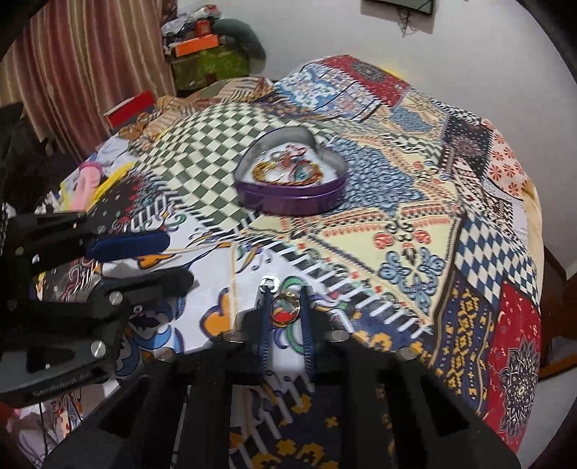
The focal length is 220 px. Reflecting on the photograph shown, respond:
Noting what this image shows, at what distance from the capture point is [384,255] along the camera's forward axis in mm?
139

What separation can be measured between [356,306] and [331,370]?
6.1 centimetres

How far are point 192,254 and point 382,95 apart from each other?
572 millimetres

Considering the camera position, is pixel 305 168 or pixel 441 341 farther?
pixel 305 168

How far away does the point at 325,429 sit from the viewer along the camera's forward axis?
75 millimetres

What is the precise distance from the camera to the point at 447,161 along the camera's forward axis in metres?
0.266

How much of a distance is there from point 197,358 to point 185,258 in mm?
91

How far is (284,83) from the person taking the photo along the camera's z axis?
0.387m

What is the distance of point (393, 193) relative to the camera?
19.4 cm

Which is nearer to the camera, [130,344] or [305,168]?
[130,344]

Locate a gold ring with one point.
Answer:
(286, 311)

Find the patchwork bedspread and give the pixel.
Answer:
(414, 231)

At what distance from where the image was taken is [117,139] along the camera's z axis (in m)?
0.609

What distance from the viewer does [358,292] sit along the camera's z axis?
0.125 m

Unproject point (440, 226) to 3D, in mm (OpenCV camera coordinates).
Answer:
(136, -11, 155)

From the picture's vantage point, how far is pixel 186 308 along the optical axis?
0.116 meters

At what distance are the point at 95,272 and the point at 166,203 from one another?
9.9 centimetres

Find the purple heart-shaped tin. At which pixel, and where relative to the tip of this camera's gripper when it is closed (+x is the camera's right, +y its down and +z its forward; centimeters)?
(292, 185), offset (0.8, -7.8, 4.3)

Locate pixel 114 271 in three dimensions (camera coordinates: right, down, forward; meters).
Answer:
(-0.134, 0.026, 0.142)

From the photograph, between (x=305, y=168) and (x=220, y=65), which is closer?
(x=305, y=168)
